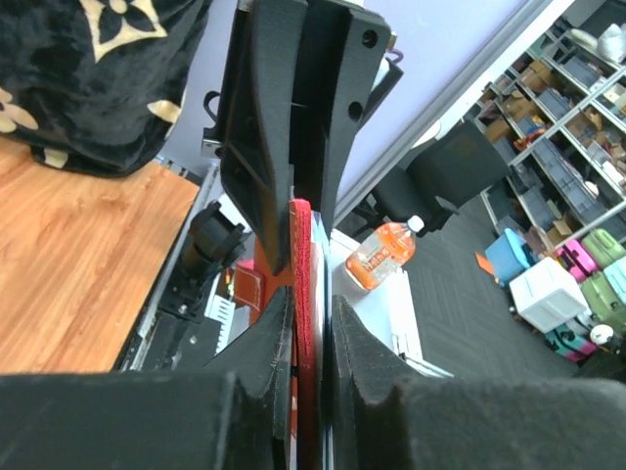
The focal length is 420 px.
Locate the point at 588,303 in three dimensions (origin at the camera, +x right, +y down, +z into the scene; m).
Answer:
(2.402, 0.593, 3.614)

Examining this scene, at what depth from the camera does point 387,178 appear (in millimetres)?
2625

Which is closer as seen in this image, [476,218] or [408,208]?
[408,208]

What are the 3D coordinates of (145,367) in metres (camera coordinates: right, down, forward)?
(-0.222, 0.176, 0.558)

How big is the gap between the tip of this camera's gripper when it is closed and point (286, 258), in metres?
0.034

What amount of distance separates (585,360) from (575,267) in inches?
33.24

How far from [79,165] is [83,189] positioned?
0.043 metres

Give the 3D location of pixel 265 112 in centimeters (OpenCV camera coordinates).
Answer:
(-2.0, -5.3, 18.3)

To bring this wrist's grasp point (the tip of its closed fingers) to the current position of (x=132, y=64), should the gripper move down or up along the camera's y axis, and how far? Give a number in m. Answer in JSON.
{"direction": "up", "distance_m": 0.265}

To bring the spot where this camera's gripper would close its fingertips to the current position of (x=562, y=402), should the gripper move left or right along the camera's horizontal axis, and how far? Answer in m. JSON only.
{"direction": "right", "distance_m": 0.018}

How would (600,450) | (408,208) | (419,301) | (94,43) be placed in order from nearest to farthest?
(600,450) < (94,43) < (408,208) < (419,301)

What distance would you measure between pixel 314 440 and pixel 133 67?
648 mm

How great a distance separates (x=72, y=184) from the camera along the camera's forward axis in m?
0.679

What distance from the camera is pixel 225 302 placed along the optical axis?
2.337 feet

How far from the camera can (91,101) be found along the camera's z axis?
61.1 centimetres

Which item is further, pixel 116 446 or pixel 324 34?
pixel 324 34

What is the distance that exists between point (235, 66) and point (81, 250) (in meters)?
0.513

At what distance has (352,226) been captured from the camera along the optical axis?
9.245 feet

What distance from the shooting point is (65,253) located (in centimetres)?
59.4

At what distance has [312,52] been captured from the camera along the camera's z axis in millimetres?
197

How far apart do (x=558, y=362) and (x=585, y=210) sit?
5.101 feet

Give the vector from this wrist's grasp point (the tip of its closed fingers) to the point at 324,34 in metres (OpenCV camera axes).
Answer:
(0.004, -0.112, 0.046)

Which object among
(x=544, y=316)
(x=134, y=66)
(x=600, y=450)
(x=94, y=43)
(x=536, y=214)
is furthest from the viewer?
(x=536, y=214)

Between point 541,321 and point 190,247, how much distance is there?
145.33 inches

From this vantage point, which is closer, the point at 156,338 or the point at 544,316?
the point at 156,338

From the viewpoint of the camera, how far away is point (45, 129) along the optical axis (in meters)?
0.636

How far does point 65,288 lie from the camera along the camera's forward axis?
22.14 inches
